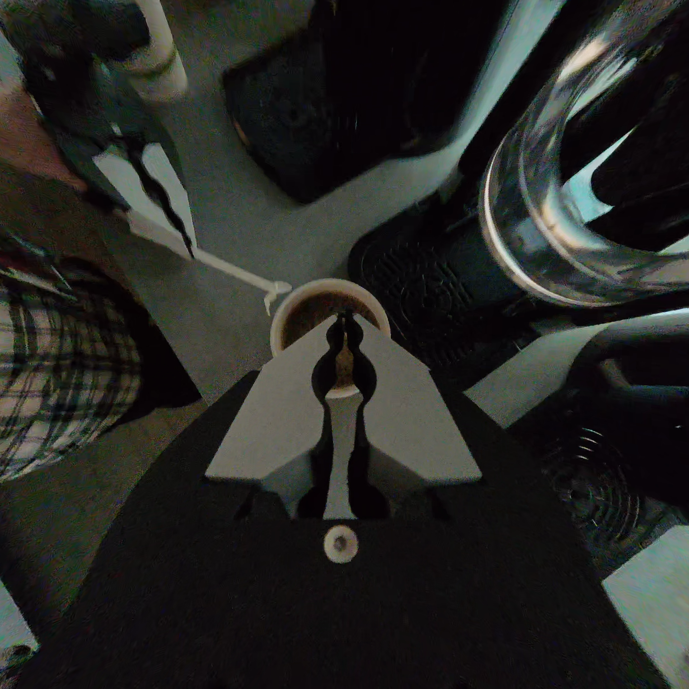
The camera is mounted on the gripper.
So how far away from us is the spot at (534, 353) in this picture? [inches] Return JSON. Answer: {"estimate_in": 13.3}
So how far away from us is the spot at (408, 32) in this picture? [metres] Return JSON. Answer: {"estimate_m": 0.304}
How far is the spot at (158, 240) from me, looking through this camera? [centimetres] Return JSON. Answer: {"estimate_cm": 28.2}
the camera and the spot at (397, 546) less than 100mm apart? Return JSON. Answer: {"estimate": true}
